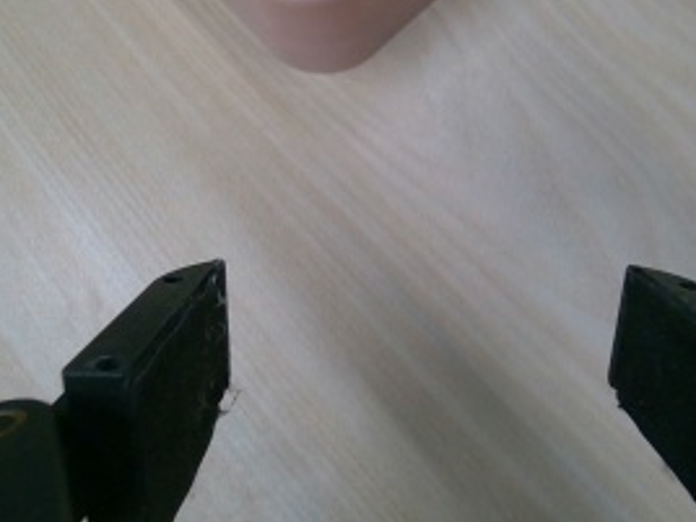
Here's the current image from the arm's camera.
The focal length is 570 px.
How far away from the viewer does point (102, 466) sit?
The estimated depth of point (102, 466) from the camera is 6.6 centimetres.
What's the spatial distance between point (102, 466) and the tray at (336, 3)?
Point (102, 466) and the tray at (336, 3) sit about 11.3 centimetres from each other.
Which is the far one, the tray at (336, 3) or point (606, 53)?
Checking the tray at (336, 3) against point (606, 53), the farther from the camera turns out to be point (606, 53).
how far is point (606, 53) from point (621, 429) in real life
A string stretched from point (621, 429) to point (606, 53) would measure 10.4 centimetres.
What's the camera depth reading for point (671, 253)?
Point (671, 253) is at a depth of 14.9 centimetres.
Can you tell how far point (447, 489) is from the camera?
Point (447, 489) sits 14.6 centimetres from the camera.
what is distance between point (671, 102) and point (621, 37)
Between point (671, 102) and point (621, 37), the distance is 2.3 centimetres.
how far between point (447, 489) and point (671, 253)
The estimated distance from point (671, 253) to point (447, 489) is 8.7 centimetres.
